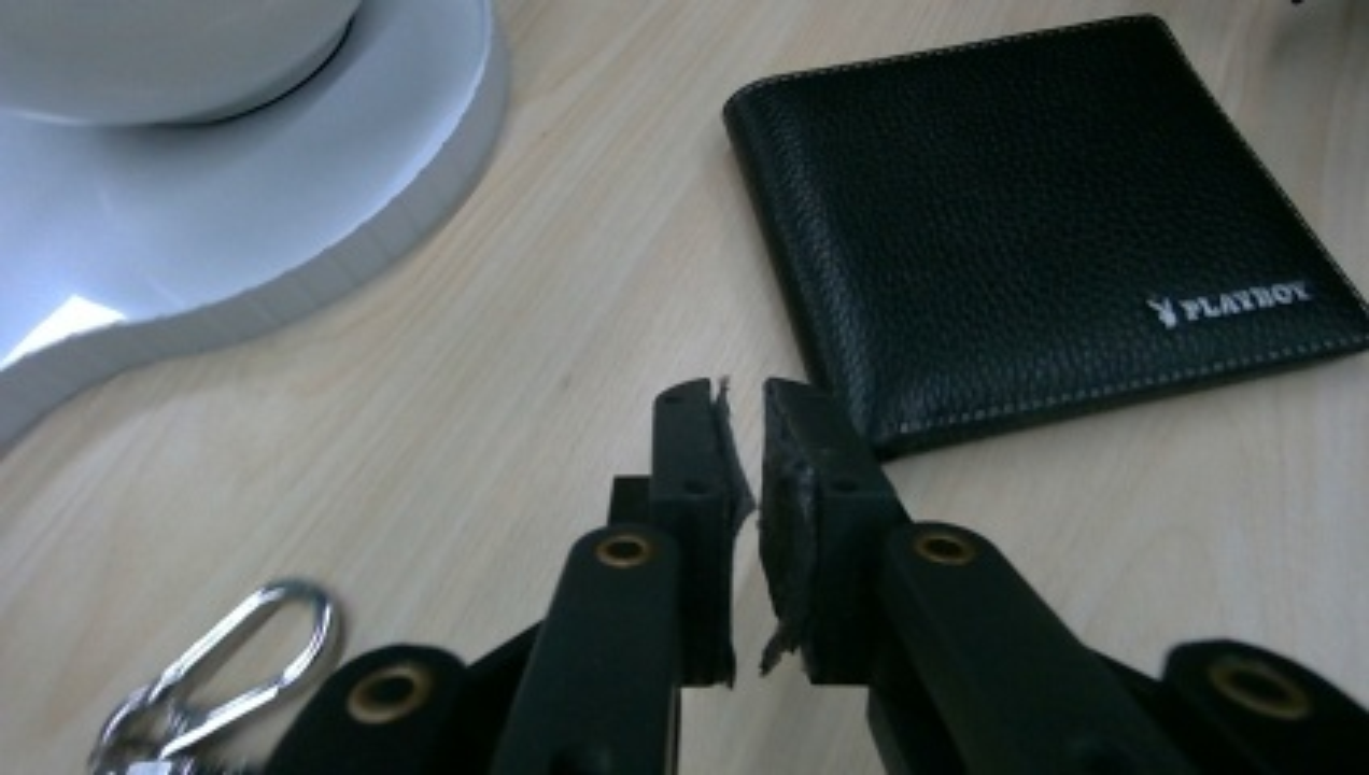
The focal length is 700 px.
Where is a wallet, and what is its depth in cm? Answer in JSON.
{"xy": [1047, 253], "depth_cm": 14.8}
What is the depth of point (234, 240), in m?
0.17
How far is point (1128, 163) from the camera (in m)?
0.16
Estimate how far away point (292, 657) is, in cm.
13.8
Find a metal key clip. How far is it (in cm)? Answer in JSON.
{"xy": [159, 724], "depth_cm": 13.3}
